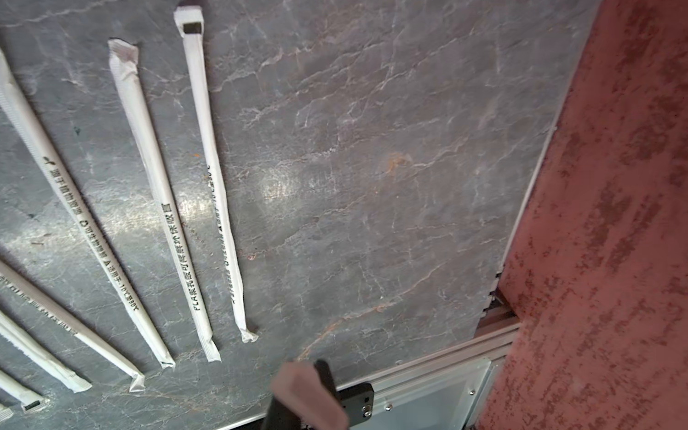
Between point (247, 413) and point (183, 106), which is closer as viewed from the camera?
point (183, 106)

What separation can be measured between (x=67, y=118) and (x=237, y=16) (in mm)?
97

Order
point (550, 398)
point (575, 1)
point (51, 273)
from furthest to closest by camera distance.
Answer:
point (550, 398) → point (575, 1) → point (51, 273)

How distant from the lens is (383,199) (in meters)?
0.246

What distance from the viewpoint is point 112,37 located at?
0.130m

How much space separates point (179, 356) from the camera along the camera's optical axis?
0.250m

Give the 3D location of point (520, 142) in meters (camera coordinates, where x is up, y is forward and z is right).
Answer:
(0.055, 0.270, 0.142)

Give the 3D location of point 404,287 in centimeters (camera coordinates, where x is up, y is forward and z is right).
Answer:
(-6.6, 31.7, 5.7)

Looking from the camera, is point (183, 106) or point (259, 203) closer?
point (183, 106)

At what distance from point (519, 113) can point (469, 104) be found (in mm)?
51

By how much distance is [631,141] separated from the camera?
0.294 meters

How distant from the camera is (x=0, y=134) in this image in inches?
5.12

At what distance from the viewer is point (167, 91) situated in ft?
0.491

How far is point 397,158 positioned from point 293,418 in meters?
0.185

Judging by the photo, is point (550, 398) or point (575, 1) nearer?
point (575, 1)

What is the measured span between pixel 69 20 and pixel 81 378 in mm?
238

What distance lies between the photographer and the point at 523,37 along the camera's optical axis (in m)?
0.219

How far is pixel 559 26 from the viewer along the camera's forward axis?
225 millimetres

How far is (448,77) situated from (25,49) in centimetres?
23.0

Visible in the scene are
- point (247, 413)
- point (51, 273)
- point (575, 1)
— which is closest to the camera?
point (51, 273)

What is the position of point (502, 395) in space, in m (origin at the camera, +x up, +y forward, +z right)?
(-0.259, 0.520, 0.241)

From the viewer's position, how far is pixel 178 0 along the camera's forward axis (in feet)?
0.438

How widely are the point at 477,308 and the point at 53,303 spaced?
0.405m
